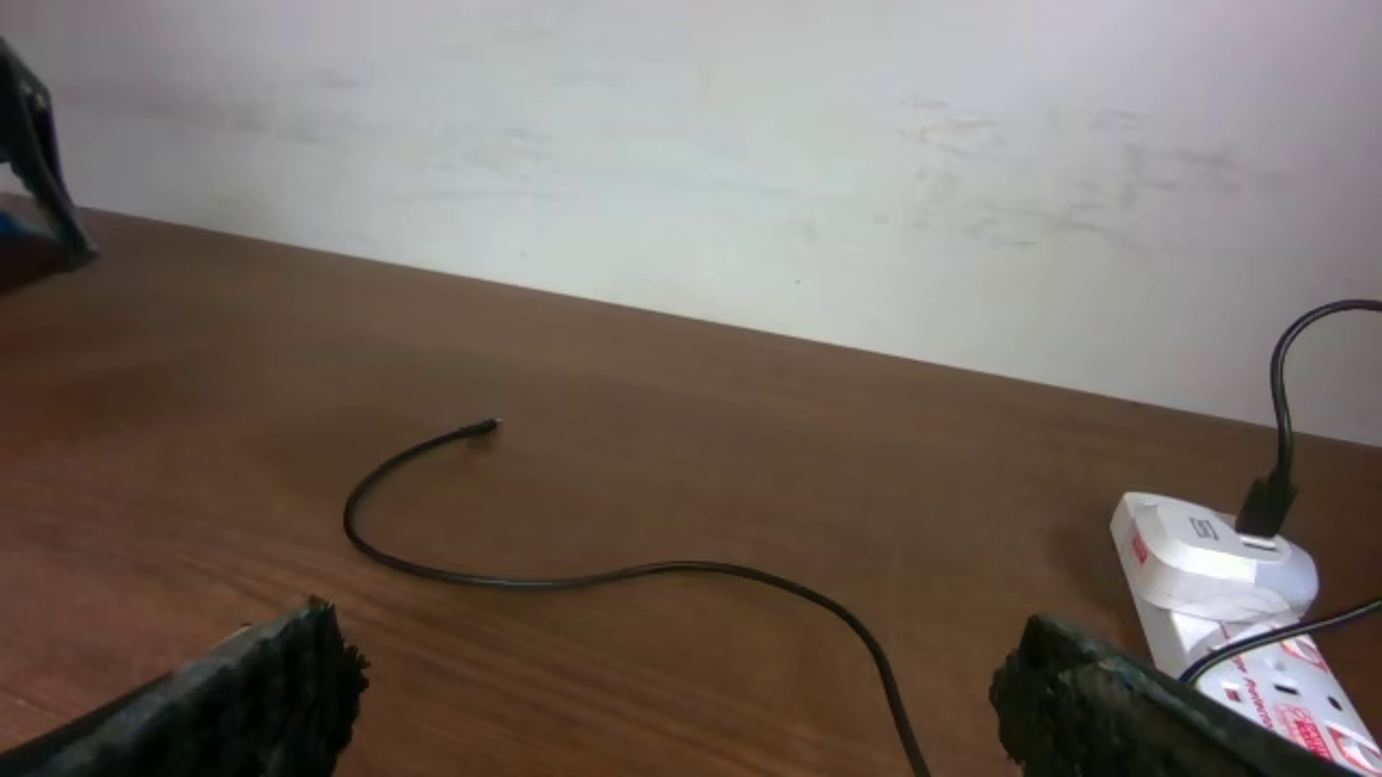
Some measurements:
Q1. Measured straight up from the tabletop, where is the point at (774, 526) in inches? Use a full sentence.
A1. The point at (774, 526) is 0.0 in above the tabletop.

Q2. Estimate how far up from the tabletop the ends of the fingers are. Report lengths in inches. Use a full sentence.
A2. The tool tip's height over the tabletop is 7.0 in.

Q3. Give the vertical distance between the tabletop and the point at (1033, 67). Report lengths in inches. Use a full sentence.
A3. Relative to the tabletop, the height of the point at (1033, 67) is 9.4 in.

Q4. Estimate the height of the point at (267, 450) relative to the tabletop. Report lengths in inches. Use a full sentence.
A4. The point at (267, 450) is 0.0 in above the tabletop.

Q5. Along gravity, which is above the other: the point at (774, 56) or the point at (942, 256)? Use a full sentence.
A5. The one that's higher is the point at (774, 56).

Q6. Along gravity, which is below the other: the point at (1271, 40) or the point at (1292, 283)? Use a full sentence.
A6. The one that's lower is the point at (1292, 283).

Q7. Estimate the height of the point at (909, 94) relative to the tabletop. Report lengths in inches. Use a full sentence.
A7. Relative to the tabletop, the height of the point at (909, 94) is 8.4 in.

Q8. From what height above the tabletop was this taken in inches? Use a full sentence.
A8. The lens's height over the tabletop is 9.9 in.

